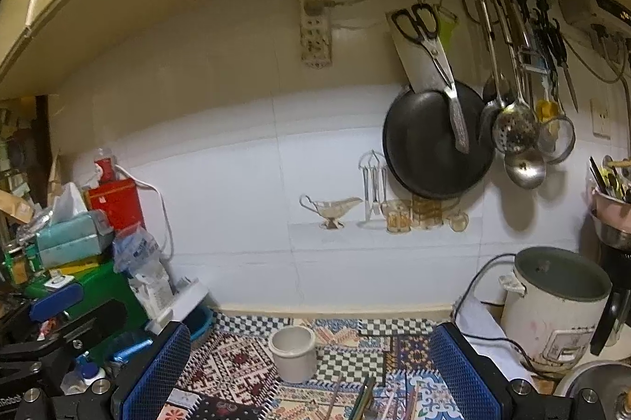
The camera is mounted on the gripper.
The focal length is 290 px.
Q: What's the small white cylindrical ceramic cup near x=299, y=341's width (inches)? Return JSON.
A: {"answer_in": 3.2}
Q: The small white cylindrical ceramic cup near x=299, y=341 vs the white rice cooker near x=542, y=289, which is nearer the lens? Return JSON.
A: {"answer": "white rice cooker"}
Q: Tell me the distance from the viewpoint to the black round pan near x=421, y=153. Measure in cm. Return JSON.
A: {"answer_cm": 45.6}
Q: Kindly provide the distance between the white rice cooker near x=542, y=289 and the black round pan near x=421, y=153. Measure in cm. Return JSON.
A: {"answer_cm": 32.9}
